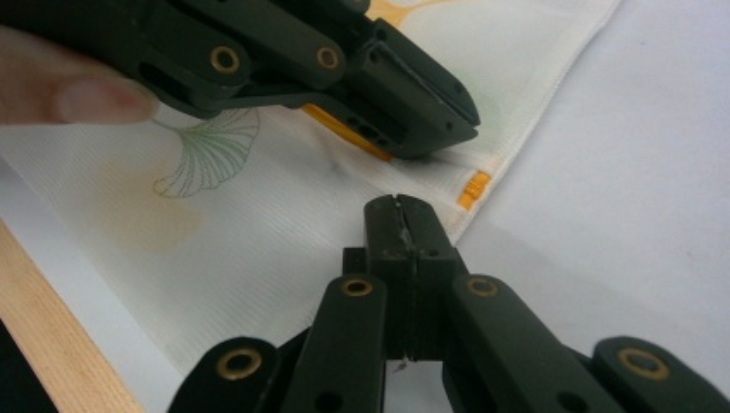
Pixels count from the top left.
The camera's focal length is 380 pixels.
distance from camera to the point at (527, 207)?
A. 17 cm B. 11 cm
B.
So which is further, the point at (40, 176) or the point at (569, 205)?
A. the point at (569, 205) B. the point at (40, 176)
B.
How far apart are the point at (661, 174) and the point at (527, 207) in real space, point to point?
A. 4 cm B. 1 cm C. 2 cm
A.
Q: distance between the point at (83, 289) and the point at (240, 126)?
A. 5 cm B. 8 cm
B.
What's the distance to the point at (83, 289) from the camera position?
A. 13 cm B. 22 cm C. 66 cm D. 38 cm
A.
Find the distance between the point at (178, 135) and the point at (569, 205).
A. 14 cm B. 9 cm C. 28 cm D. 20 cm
A.
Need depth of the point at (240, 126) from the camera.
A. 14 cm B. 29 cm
A.
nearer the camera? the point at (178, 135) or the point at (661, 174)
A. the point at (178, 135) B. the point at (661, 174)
B.
